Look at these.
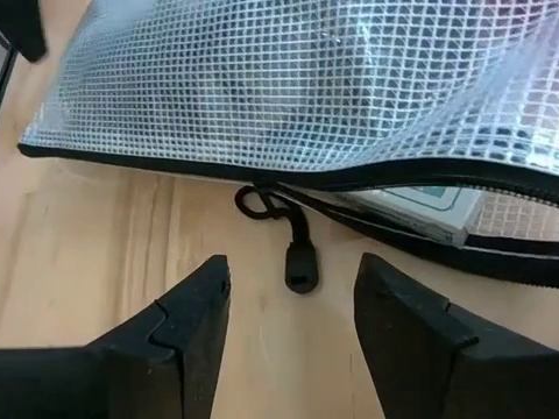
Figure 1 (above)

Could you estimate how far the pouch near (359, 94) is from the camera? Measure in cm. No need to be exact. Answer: 12 cm
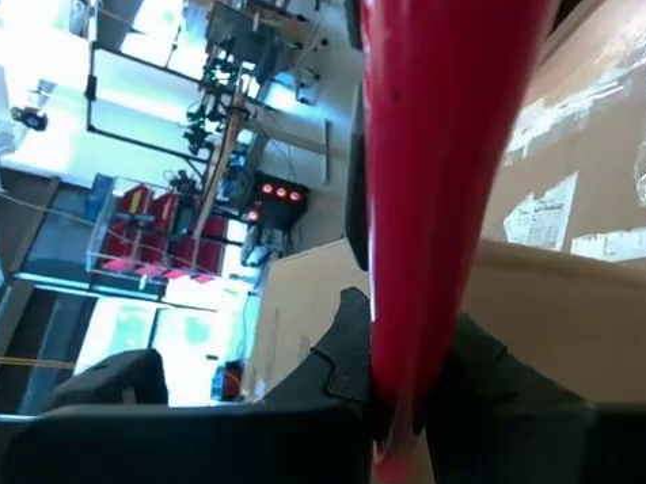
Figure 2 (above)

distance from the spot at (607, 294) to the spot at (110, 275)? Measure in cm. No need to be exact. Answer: 405 cm
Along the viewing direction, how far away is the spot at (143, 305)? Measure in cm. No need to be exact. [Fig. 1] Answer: 18 cm
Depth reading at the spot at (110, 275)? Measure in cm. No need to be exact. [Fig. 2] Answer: 375 cm
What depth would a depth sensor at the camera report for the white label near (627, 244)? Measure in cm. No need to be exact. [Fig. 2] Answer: 23 cm
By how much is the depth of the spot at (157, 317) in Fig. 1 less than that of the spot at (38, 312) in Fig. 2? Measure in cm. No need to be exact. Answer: 349 cm
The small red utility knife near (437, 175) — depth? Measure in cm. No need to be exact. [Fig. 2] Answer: 5 cm
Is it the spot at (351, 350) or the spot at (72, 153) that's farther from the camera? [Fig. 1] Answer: the spot at (72, 153)
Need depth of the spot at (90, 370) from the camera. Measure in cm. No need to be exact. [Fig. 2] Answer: 20 cm
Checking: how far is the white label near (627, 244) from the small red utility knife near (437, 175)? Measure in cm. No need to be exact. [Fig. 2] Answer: 24 cm
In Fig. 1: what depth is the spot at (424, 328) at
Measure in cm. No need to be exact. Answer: 7 cm
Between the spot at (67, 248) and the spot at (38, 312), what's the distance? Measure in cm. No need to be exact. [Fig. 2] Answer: 53 cm
